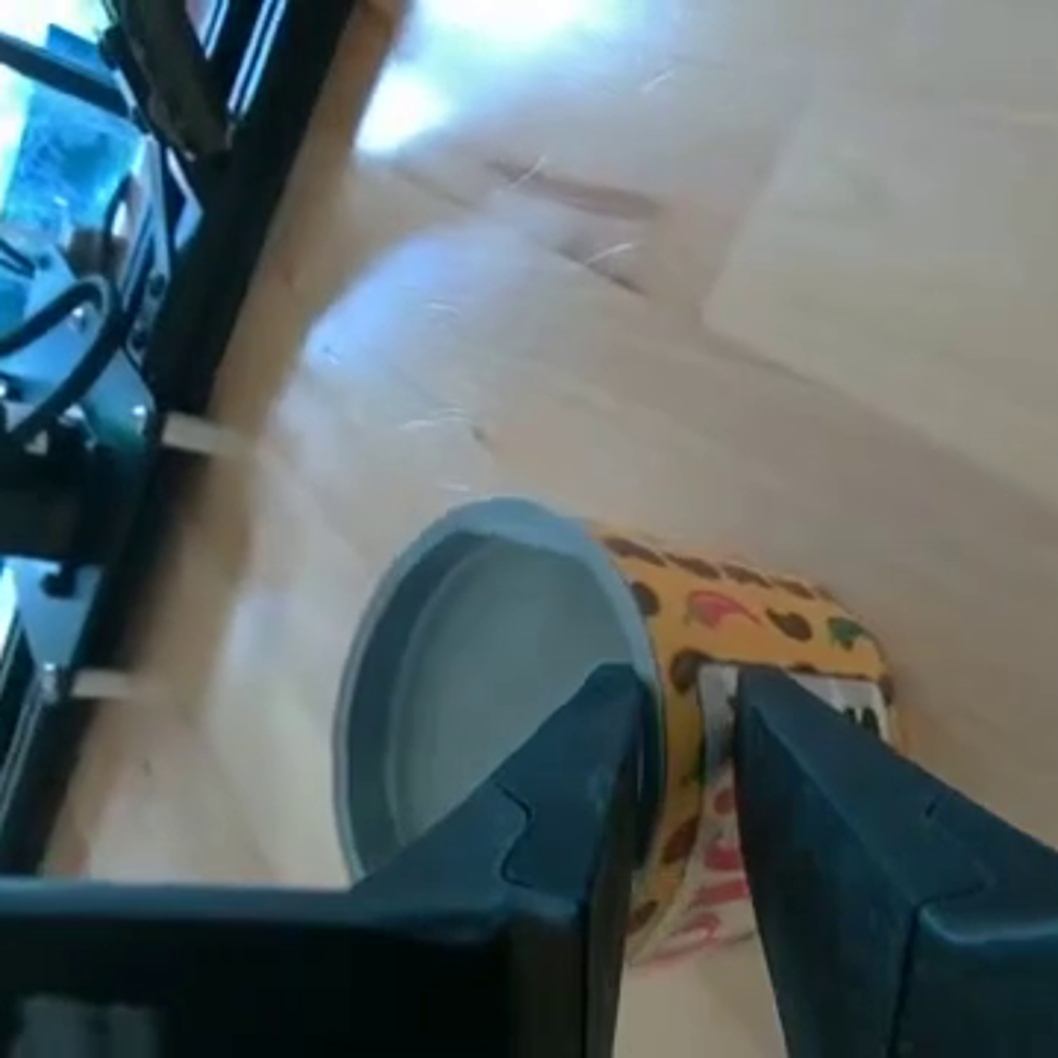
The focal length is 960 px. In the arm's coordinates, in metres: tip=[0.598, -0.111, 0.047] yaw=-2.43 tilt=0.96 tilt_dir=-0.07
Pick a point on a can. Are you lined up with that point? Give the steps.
Can: at (530, 592)
Where the gripper would land if lowered vertically: (847, 721)
Error right in the picture ~ -0.024 m
Error up in the picture ~ 0.017 m
Picture right, in the arm's axes = (cos(yaw), sin(yaw)) = (cos(-2.43), sin(-2.43)) = (-0.757, -0.653)
Picture up, in the arm's axes = (-sin(yaw), cos(yaw)) = (0.653, -0.757)
Move = error right * picture right + error up * picture up = -0.024 * (-0.757, -0.653) + 0.017 * (0.653, -0.757) = (0.029, 0.003) m
New position = tip + move = (0.598, -0.111) + (0.029, 0.003) = (0.627, -0.108) m
Distance to move = sqrt(0.029**2 + 0.003**2) = 0.029 m
Lined up (within 0.02 m)? 0.029 >= 0.02, so no
